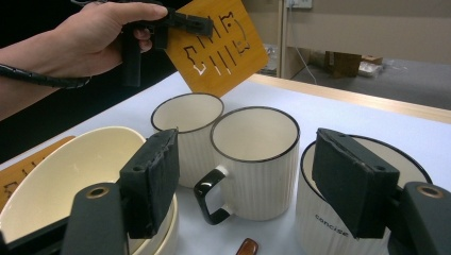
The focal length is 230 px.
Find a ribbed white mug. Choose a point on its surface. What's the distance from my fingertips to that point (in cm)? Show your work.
Where the fingertips would meet: at (243, 145), depth ~ 11.2 cm
Ribbed white mug: at (255, 132), depth ~ 27.0 cm
Forward = object depth - fingertip depth = 27.0 - 11.2 = 15.8 cm
Right of the fingertips ~ 2.7 cm
Down from the fingertips ~ -0.4 cm
Total distance = sqrt(forward**2 + right**2 + down**2) = sqrt(15.8**2 + 2.7**2 + (-0.4)**2) = 16.0 cm
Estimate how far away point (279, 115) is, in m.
0.25
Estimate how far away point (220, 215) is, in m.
0.23
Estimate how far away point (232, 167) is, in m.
0.20
